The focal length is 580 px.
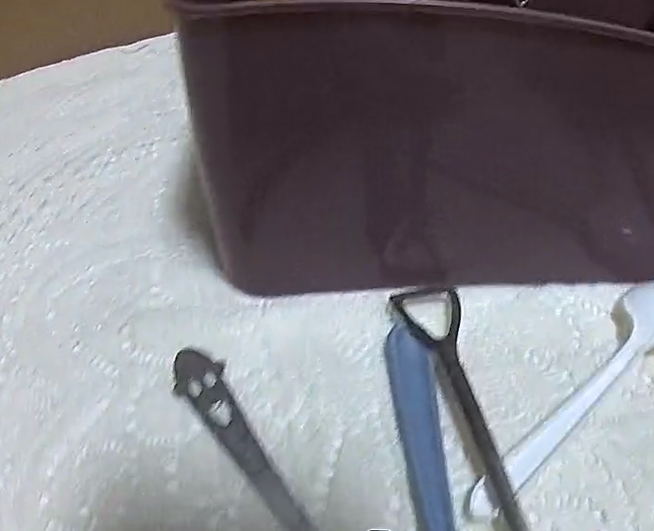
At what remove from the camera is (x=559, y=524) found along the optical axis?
0.141m

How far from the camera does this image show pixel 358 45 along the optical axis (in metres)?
0.132

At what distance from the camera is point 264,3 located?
0.123m

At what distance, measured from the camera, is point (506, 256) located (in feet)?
0.626

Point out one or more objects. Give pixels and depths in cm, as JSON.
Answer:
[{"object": "white plastic spoon", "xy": [577, 409], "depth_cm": 16.7}, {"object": "blue spoon", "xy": [428, 437], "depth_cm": 15.8}, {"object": "smiley-handled metal utensil", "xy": [232, 418], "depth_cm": 16.9}, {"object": "metal shovel-shaped spoon", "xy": [484, 437], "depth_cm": 15.6}, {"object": "purple caddy", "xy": [484, 138], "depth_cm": 15.3}]

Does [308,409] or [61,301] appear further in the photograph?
[61,301]

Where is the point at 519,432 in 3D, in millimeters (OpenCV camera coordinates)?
(58, 51, 163)

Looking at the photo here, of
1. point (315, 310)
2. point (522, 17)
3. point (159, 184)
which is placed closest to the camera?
point (522, 17)

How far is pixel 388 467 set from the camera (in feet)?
0.514

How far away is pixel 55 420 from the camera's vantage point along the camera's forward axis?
6.72 inches

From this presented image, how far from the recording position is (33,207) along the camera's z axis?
0.241 metres

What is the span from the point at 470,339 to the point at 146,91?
226 mm

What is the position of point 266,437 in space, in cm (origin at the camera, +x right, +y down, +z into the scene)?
(-1.9, 4.9, 16.5)

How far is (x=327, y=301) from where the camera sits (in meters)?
0.199

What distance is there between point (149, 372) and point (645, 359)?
0.172 m

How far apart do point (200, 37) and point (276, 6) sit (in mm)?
20

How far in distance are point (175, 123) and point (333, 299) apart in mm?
138
